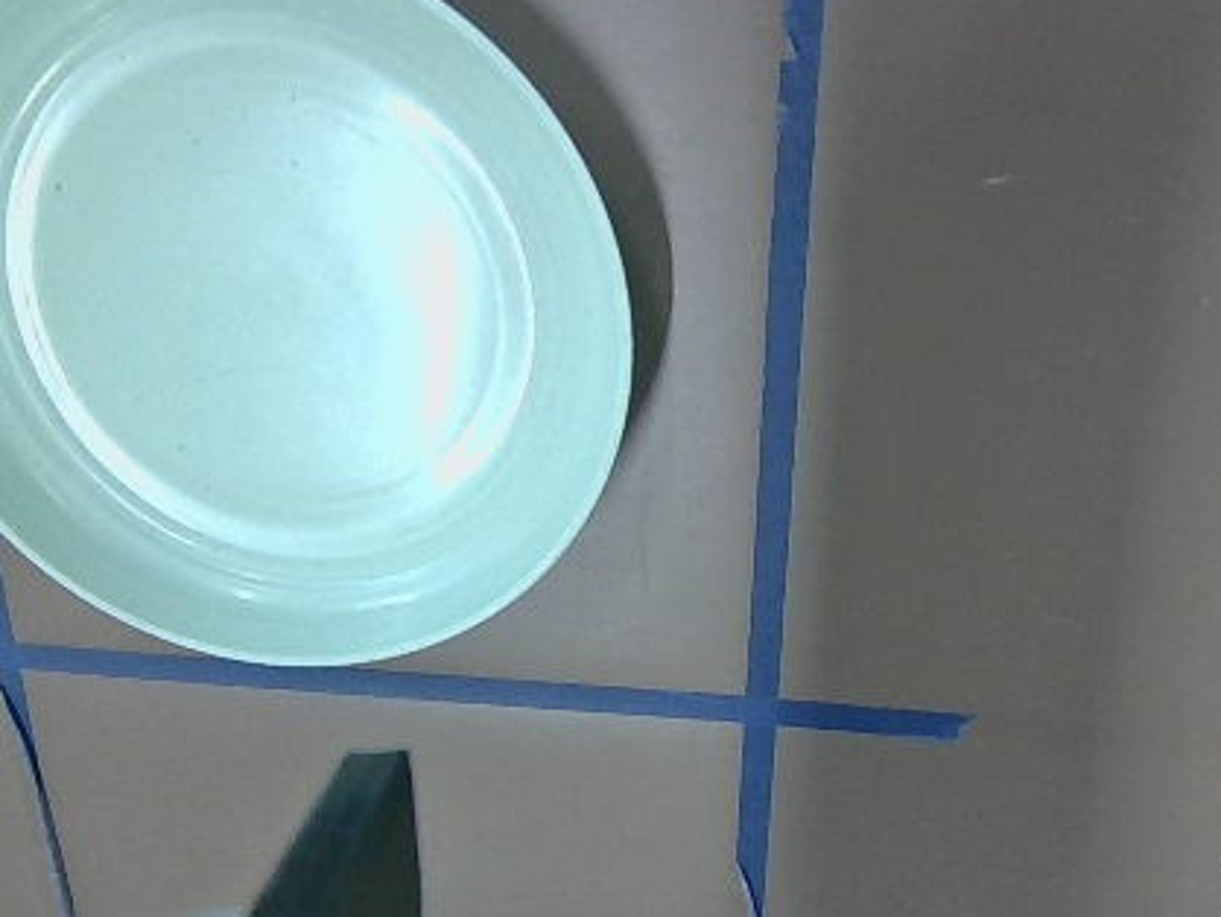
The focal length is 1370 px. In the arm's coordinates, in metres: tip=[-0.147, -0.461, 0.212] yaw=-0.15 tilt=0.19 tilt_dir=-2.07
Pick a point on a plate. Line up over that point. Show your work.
Plate: at (249, 275)
Spot straight below the gripper: (838, 286)
Error right in the image ≈ -0.157 m
Error up in the image ≈ 0.004 m
Image right, in the arm's axes = (cos(yaw), sin(yaw)) = (cos(-0.15), sin(-0.15)) = (0.989, -0.149)
Image up, in the arm's axes = (-sin(yaw), cos(yaw)) = (0.149, 0.989)
Move = error right × image right + error up × image up = -0.157 × (0.989, -0.149) + 0.004 × (0.149, 0.989) = (-0.155, 0.027) m
Target = tip + move = (-0.147, -0.461) + (-0.155, 0.027) = (-0.302, -0.434) m
Distance to move = √((-0.155)² + 0.027²) = 0.157 m
Lined up before moving (within 0.02 m)? 0.157 ≥ 0.02, so no
